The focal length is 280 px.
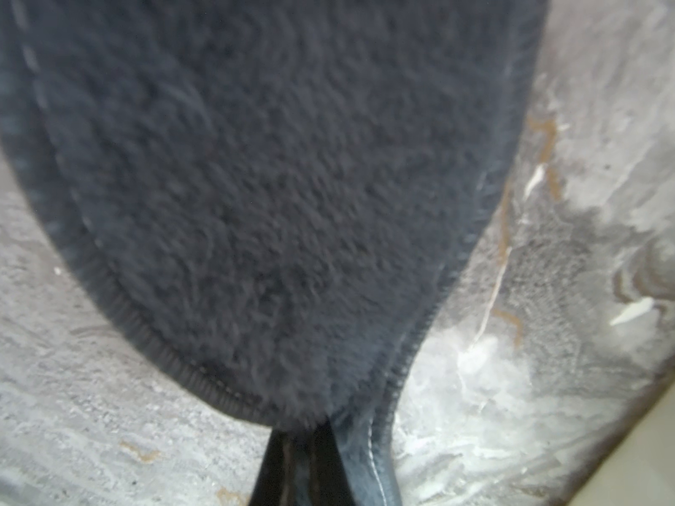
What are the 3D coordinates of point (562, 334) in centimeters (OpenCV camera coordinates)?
(7.1, 2.4, 9.9)

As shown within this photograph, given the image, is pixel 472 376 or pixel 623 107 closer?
pixel 623 107

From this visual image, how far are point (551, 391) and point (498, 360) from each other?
0.030 meters

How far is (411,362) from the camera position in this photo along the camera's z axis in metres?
0.089

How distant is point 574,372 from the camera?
0.354 feet

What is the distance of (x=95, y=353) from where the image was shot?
0.236 ft

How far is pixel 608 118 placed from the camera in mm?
71

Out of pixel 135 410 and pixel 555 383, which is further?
pixel 555 383

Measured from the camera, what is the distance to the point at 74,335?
69mm

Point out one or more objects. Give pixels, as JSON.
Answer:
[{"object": "dark grey insole", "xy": [259, 197]}]

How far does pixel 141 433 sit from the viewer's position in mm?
87

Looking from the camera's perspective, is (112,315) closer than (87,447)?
Yes

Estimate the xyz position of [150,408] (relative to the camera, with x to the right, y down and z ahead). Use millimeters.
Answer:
(-60, 46, 83)

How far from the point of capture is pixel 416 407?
4.06 inches

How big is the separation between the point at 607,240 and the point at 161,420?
141mm

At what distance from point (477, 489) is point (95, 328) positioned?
16.4 cm

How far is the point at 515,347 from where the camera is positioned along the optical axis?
98mm

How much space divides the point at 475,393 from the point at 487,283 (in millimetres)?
43
